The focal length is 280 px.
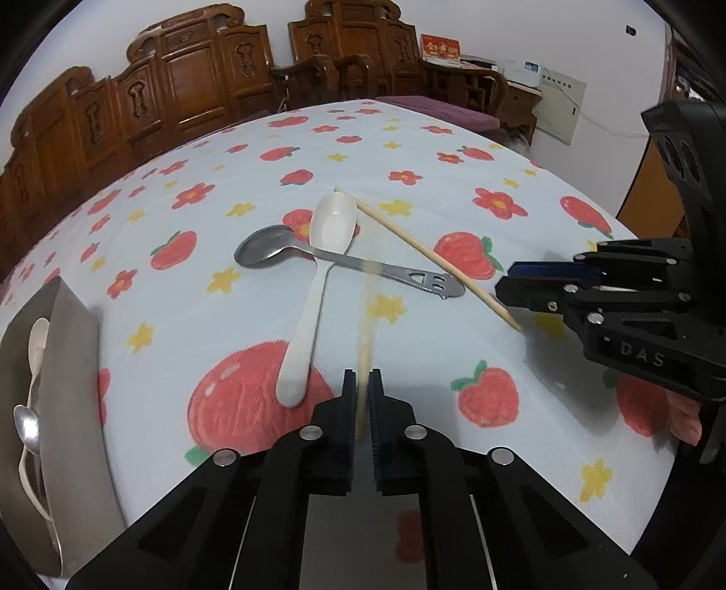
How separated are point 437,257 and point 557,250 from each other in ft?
0.40

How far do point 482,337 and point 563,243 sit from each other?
0.504 feet

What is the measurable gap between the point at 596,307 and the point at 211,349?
0.639 ft

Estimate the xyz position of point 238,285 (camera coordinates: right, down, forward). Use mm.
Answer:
(-82, -16, 171)

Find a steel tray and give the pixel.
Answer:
(68, 363)

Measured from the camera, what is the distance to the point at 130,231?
227 mm

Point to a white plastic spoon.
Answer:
[317, 290]

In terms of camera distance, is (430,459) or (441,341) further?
(441,341)

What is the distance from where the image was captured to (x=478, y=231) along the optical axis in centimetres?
20.6

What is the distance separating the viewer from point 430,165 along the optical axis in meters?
0.28

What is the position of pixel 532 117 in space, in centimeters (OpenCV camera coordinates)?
(99.1, -111.9, 111.5)

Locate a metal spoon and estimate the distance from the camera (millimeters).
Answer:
(280, 245), 181 millimeters

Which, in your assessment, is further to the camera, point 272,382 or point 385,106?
point 385,106

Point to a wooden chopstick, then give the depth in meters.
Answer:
(366,344), 0.144 meters

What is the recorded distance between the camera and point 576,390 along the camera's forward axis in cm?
12.1

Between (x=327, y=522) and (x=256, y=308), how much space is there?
0.12 m

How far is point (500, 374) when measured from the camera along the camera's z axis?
0.432ft

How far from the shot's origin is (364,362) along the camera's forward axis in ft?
0.45

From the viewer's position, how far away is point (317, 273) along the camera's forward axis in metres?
0.17

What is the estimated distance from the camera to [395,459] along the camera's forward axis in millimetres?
72

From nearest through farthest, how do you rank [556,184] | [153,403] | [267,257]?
[153,403]
[267,257]
[556,184]
